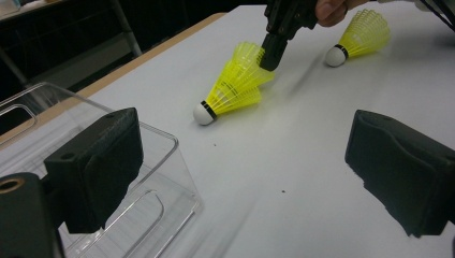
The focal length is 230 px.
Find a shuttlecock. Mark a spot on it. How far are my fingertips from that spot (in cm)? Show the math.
Where the fingertips would meet: pixel (248, 133), depth ~ 11.2 cm
Shuttlecock: pixel (234, 94), depth ~ 28.9 cm
Ahead = object depth - fingertip depth = 28.9 - 11.2 = 17.7 cm
Right of the fingertips ~ -0.1 cm
Down from the fingertips ~ -4.5 cm
Distance = sqrt(ahead**2 + right**2 + down**2) = sqrt(17.7**2 + (-0.1)**2 + (-4.5)**2) = 18.3 cm
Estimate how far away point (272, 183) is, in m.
0.213
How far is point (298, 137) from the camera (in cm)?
25.2
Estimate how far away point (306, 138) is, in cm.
24.8
